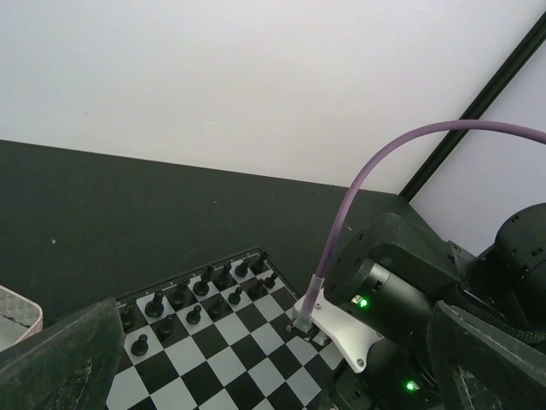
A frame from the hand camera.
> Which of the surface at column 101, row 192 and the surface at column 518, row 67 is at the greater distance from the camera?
The surface at column 518, row 67
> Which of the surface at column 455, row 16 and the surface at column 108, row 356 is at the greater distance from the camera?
The surface at column 455, row 16
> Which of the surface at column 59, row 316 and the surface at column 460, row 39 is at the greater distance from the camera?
The surface at column 460, row 39
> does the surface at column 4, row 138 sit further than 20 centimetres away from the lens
Yes
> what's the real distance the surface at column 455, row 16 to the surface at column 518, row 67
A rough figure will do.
24 centimetres
